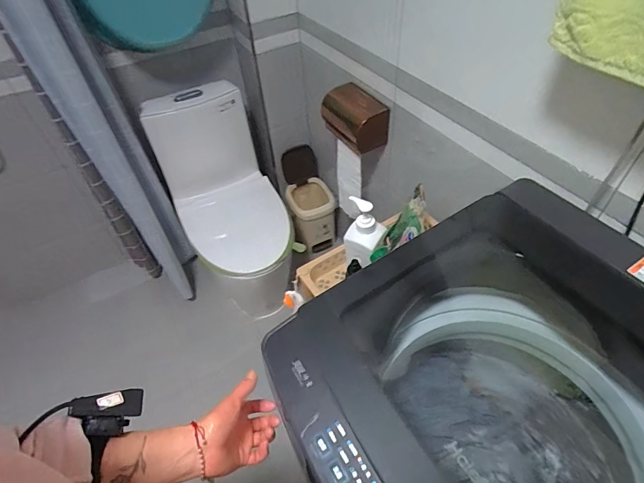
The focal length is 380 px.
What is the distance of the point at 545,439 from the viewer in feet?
2.428

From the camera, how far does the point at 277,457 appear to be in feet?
3.970

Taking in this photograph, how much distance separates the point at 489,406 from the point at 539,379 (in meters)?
0.130

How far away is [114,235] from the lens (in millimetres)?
1611

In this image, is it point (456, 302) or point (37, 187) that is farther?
point (37, 187)

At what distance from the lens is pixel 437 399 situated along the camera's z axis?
80.1 cm

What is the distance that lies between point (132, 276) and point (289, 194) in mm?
823

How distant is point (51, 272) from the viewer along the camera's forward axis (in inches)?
66.55

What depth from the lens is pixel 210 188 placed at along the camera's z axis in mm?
1608

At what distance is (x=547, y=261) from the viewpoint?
58.0 centimetres

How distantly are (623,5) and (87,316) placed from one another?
2.086 metres

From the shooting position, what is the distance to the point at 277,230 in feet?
5.610

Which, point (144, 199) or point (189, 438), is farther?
point (144, 199)

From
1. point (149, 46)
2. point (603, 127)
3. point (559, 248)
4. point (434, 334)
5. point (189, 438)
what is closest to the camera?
point (189, 438)

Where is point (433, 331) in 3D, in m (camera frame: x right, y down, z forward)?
(0.203, 0.165, 0.702)

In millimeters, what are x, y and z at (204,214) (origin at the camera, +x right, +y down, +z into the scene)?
(-499, -114, 1623)

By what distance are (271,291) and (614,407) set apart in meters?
1.209

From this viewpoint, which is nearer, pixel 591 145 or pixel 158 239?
pixel 591 145

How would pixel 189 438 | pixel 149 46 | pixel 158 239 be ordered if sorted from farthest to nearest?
pixel 158 239
pixel 149 46
pixel 189 438

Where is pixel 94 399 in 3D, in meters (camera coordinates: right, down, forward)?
(-0.240, 0.167, 0.405)

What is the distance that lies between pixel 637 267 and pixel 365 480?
0.462 m

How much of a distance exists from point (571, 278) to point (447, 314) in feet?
0.698

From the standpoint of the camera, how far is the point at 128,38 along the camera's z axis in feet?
4.588
